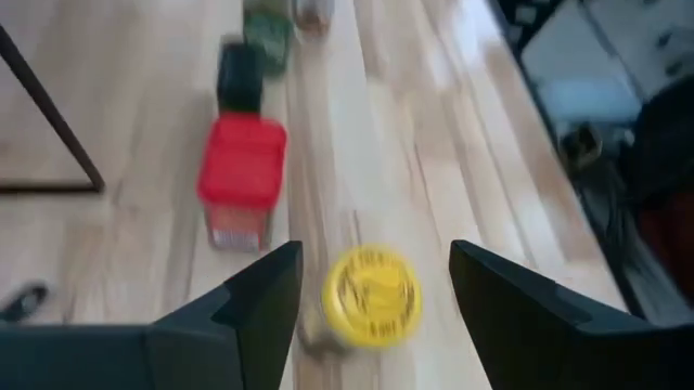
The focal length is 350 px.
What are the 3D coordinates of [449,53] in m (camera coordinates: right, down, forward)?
(0.134, -0.193, 0.467)

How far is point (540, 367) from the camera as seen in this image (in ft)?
0.217

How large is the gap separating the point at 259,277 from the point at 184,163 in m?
0.250

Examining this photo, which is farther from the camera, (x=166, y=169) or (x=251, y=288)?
(x=166, y=169)

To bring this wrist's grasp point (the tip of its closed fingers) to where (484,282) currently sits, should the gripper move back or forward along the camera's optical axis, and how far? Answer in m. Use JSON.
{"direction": "back", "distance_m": 0.024}

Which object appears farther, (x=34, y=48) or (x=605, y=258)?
(x=605, y=258)

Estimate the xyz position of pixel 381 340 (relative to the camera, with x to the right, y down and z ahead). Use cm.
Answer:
(1.4, 6.5, 16.0)

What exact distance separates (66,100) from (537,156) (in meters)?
0.475

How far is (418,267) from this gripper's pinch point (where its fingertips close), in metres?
0.203

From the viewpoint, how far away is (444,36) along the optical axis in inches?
19.07

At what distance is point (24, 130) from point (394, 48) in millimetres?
379

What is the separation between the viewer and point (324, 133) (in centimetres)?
34.6

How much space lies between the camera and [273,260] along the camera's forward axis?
88mm

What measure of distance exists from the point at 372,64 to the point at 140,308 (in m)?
0.340

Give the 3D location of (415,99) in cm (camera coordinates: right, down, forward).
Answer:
(7.7, -11.4, 40.5)

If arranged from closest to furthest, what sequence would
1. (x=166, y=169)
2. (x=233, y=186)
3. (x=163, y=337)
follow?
(x=163, y=337), (x=233, y=186), (x=166, y=169)

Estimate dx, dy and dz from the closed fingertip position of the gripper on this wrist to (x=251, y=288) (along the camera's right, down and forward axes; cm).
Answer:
(-3.0, 0.0, -3.8)

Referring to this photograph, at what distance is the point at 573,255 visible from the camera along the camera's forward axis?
13.91 inches

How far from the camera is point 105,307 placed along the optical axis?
0.228 m

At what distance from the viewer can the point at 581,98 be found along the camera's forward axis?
72.4cm

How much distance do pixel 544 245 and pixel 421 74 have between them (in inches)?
9.48

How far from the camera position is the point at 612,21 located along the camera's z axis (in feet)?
8.519

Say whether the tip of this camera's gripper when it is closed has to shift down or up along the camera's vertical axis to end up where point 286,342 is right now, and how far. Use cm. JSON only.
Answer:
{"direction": "down", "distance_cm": 1.8}

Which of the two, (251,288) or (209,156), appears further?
(209,156)

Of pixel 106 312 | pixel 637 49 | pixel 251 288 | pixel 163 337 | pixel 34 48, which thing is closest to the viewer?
pixel 163 337

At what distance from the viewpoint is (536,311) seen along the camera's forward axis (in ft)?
0.219

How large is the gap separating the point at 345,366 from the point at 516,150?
0.309 meters
